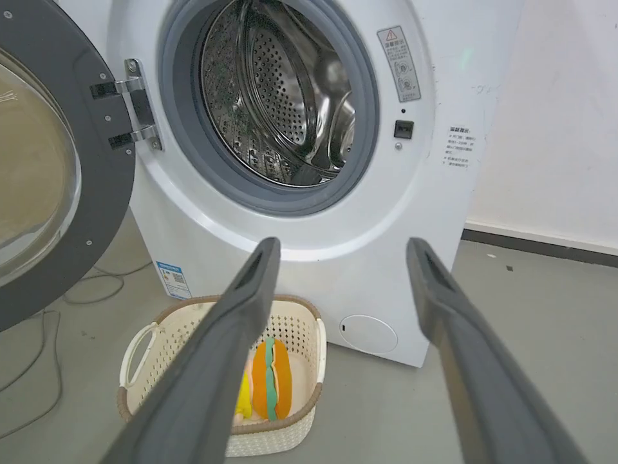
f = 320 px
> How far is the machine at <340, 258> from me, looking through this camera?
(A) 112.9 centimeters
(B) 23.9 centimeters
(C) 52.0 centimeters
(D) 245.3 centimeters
(C)
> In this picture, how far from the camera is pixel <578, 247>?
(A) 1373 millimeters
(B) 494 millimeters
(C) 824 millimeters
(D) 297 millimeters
(C)
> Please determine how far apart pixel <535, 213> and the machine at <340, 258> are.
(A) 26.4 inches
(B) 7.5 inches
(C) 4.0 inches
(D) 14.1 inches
(A)
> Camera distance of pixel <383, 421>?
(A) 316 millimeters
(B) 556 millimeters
(B)
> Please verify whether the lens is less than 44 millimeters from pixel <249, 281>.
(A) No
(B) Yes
(A)
